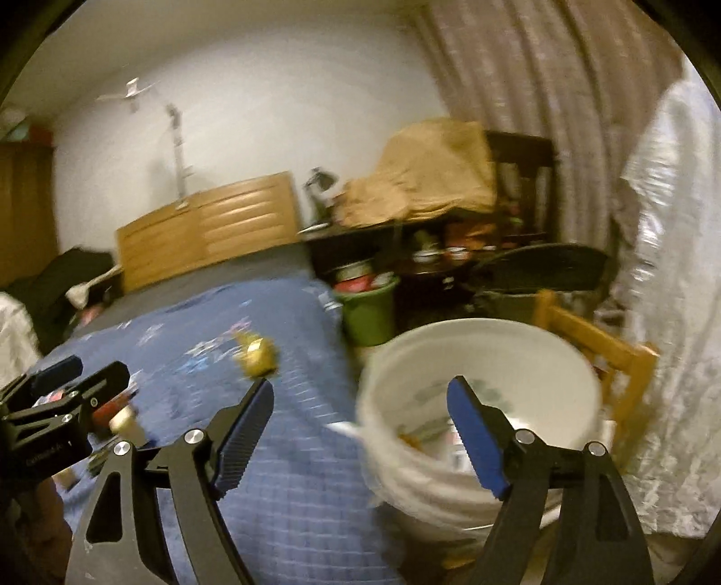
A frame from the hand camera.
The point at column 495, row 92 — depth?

I'd estimate 41.5 in.

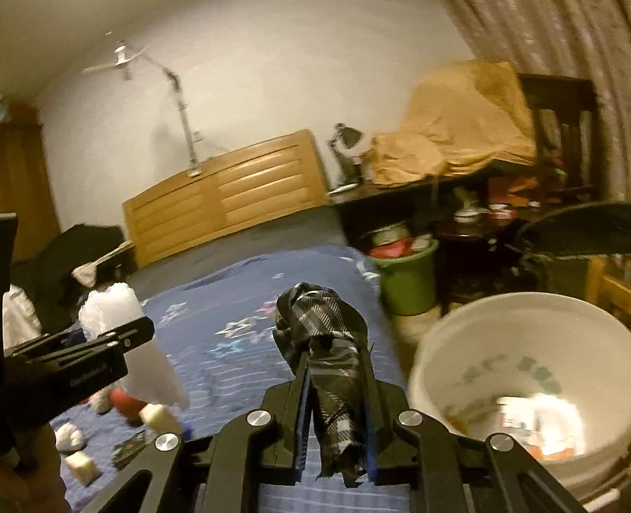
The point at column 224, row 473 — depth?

I'd estimate 2.1 in.

